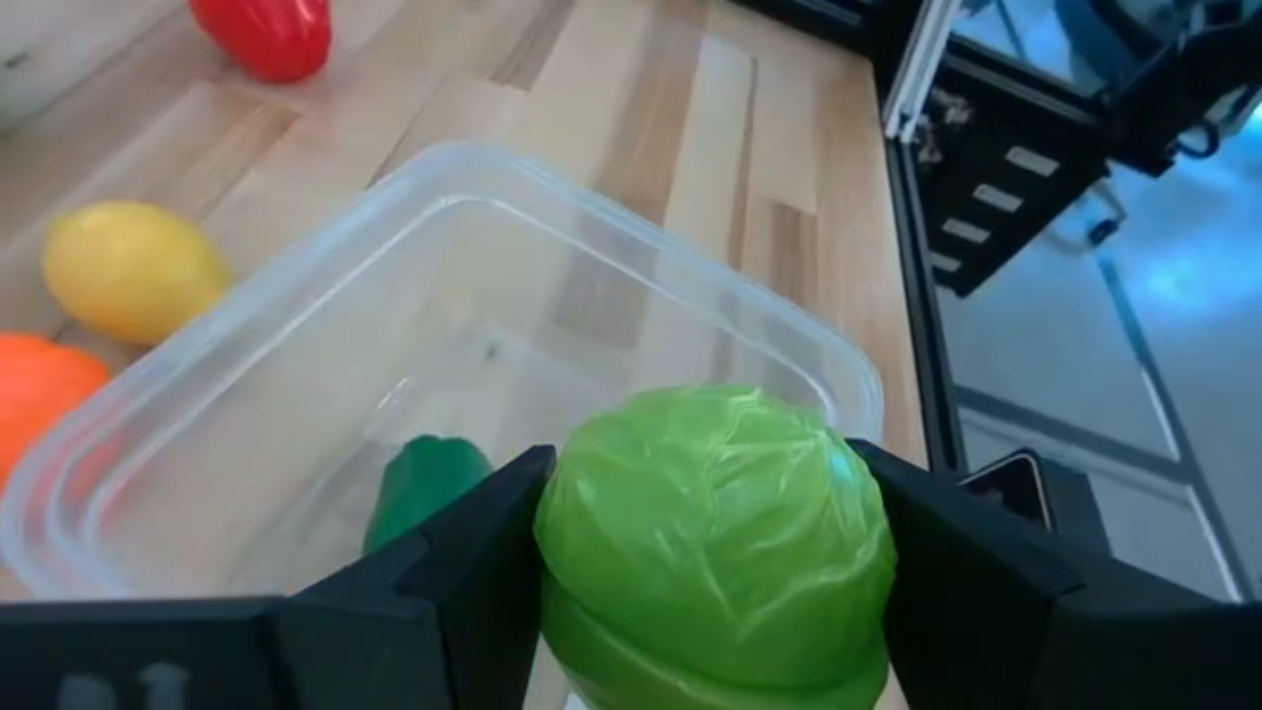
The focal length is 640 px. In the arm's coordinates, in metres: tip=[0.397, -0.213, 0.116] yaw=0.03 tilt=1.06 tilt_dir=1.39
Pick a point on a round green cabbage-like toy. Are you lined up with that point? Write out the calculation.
Round green cabbage-like toy: pixel (714, 531)
Where the gripper would land if it went straight down: (696, 473)
Error right in the image ≈ -0.011 m (as if seen from straight overhead; perspective puts the point's pixel right of the landing spot)
Error up in the image ≈ -0.024 m
Image right, in the arm's axes = (cos(yaw), sin(yaw)) = (cos(0.03), sin(0.03)) = (1.000, 0.030)
Image up, in the arm's axes = (-sin(yaw), cos(yaw)) = (-0.030, 1.000)
Move = error right × image right + error up × image up = -0.011 × (1.000, 0.030) + (-0.024) × (-0.030, 1.000) = (-0.010, -0.024) m
Goal = tip + move = (0.397, -0.213) + (-0.010, -0.024) = (0.387, -0.237) m
Length of the move = √((-0.010)² + (-0.024)²) = 0.026 m
Lined up (within 0.02 m)? 0.026 ≥ 0.02, so no
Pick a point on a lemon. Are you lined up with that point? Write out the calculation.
Lemon: pixel (131, 273)
Where the gripper would land if it went straight down: (696, 473)
Error right in the image ≈ -0.138 m
Error up in the image ≈ 0.082 m
Image right, in the arm's axes = (cos(yaw), sin(yaw)) = (cos(0.03), sin(0.03)) = (1.000, 0.030)
Image up, in the arm's axes = (-sin(yaw), cos(yaw)) = (-0.030, 1.000)
Move = error right × image right + error up × image up = -0.138 × (1.000, 0.030) + 0.082 × (-0.030, 1.000) = (-0.140, 0.078) m
Goal = tip + move = (0.397, -0.213) + (-0.140, 0.078) = (0.257, -0.135) m
Length of the move = √((-0.140)² + 0.078²) = 0.160 m
Lined up (within 0.02 m)? 0.160 ≥ 0.02, so no
